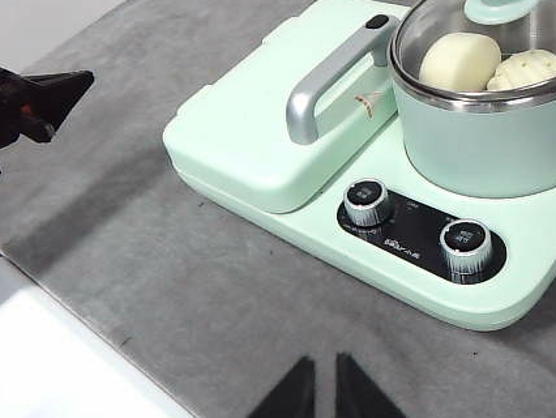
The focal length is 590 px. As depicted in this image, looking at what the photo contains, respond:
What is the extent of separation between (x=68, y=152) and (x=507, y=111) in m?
0.532

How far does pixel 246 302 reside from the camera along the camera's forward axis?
49.0 cm

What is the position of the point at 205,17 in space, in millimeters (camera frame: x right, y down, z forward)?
(-102, -274, 869)

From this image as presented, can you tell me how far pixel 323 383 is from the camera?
418 mm

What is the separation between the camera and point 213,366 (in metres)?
0.457

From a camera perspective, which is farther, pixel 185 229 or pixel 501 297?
pixel 185 229

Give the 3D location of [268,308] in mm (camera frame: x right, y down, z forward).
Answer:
(-8, 82, 479)

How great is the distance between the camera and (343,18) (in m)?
0.572

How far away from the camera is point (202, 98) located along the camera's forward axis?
55.0 centimetres

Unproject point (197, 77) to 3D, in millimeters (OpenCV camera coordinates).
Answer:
(-100, -165, 759)

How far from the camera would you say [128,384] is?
0.468 metres

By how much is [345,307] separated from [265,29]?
0.468 m

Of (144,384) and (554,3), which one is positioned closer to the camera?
(554,3)

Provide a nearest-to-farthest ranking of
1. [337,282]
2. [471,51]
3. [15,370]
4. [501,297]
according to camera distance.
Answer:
[501,297], [471,51], [337,282], [15,370]

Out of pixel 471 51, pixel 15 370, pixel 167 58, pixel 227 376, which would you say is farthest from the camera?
pixel 167 58

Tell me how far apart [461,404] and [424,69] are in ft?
0.779

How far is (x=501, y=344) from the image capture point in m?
0.397

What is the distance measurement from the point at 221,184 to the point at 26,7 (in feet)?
4.044

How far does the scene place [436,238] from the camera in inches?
15.98

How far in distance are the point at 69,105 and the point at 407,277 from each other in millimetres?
351

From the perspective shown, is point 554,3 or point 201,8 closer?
point 554,3

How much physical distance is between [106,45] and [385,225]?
62.1 cm

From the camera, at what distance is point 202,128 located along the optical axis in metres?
0.519
